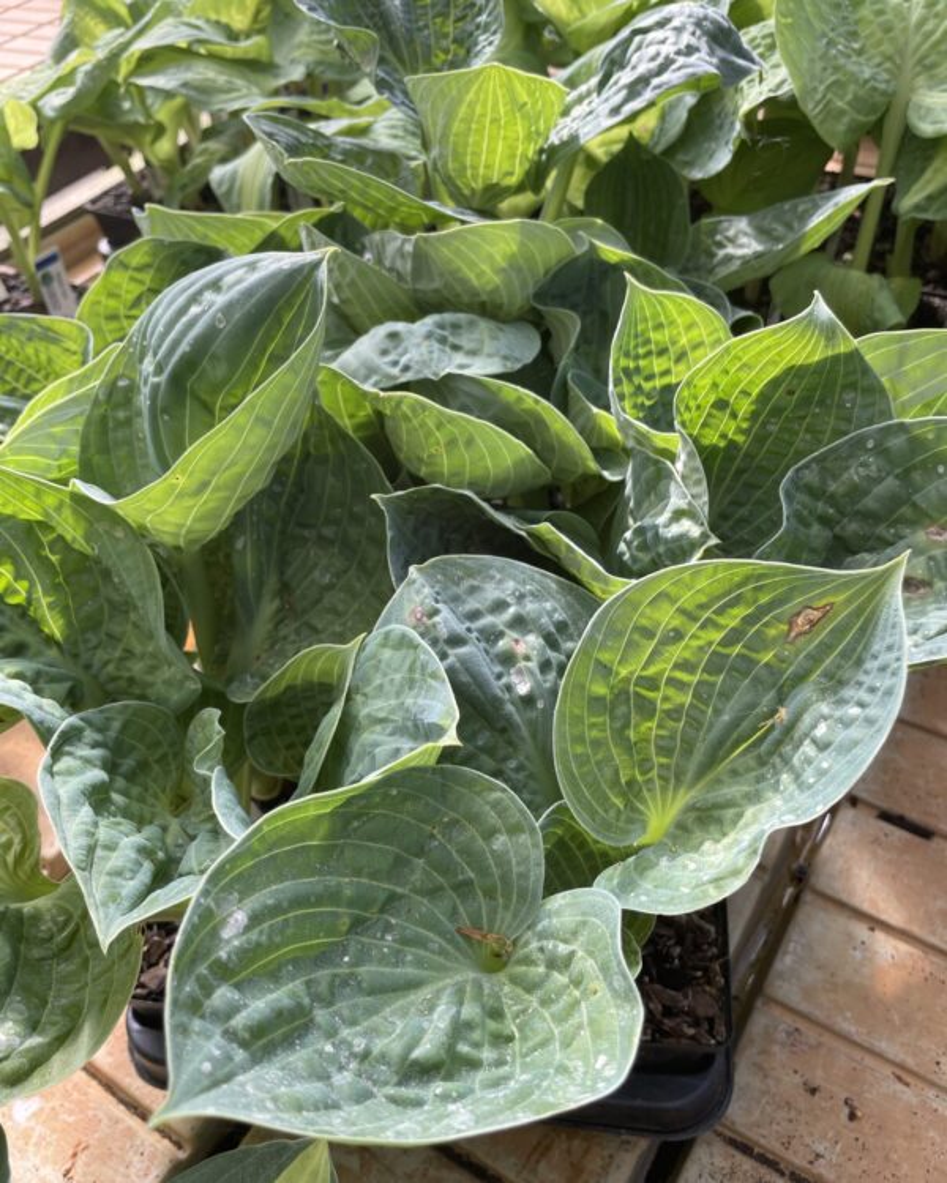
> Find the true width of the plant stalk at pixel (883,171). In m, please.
0.006 m
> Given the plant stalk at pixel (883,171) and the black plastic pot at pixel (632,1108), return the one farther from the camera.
The plant stalk
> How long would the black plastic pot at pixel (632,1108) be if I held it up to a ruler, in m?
0.178 m
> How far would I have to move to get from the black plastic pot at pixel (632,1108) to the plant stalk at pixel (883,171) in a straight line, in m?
0.401 m
